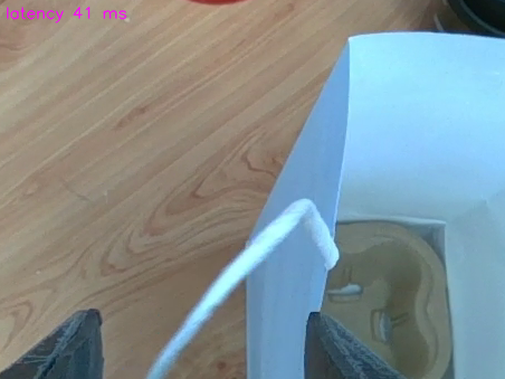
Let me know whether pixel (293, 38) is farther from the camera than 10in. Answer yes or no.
yes
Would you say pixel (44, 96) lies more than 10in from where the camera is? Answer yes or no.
yes
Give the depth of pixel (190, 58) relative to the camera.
Looks like 19.6in.
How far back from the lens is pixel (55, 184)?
Close to 18.2in.
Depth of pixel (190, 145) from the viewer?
Approximately 18.9in.
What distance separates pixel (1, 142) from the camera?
About 18.4in from the camera.
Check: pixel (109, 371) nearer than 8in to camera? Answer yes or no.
no
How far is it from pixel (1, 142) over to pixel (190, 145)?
Around 4.8in.
